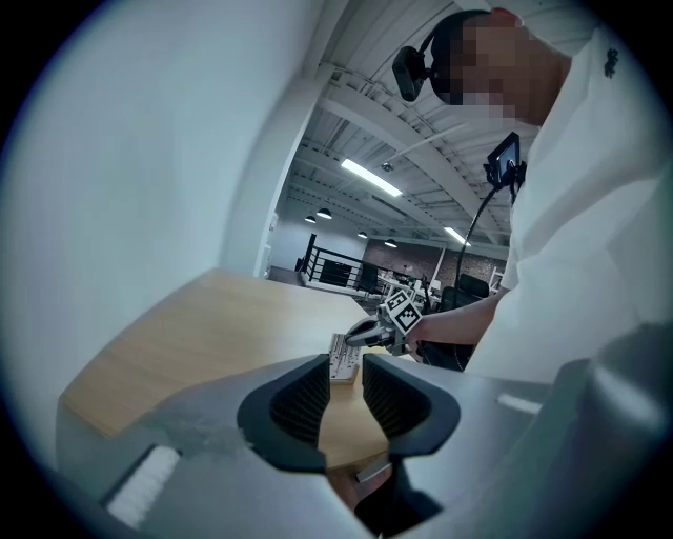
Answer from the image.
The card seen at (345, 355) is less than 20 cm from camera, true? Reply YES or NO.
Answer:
NO.
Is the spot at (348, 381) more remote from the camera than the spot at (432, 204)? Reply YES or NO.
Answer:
NO.
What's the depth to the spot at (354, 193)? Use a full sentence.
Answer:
From where the picture was taken, the spot at (354, 193) is about 462.5 cm away.
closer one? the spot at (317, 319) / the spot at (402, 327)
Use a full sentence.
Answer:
Of the spot at (317, 319) and the spot at (402, 327), the shallower in depth is the spot at (402, 327).
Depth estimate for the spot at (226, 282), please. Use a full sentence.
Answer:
The depth of the spot at (226, 282) is 74.6 cm.
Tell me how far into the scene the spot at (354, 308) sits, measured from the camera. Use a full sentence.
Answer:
The depth of the spot at (354, 308) is 102.7 cm.
